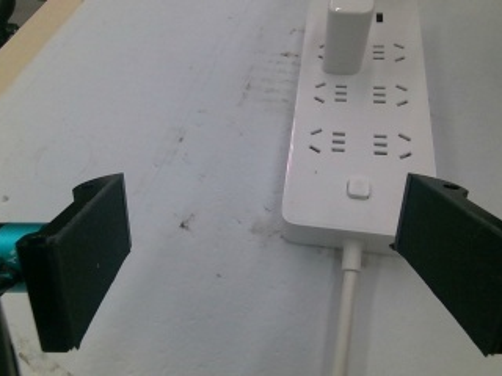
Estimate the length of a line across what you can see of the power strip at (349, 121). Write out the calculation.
Real span: about 8.5 cm
Opposite edges: (295, 115), (431, 130)
Span in the image = sqrt((431 - 295)^2 + (130 - 115)^2) = 137 px
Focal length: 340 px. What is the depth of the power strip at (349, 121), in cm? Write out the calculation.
Distance = focal length * real span / span in the image = 340 * 8.5 / 137 = 21.1 cm
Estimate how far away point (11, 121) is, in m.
0.317
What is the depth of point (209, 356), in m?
0.192
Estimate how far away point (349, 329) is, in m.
0.180
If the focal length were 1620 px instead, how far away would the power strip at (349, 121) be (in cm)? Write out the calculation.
Distance = focal length * real span / span in the image = 1620 * 8.5 / 137 = 100.5 cm
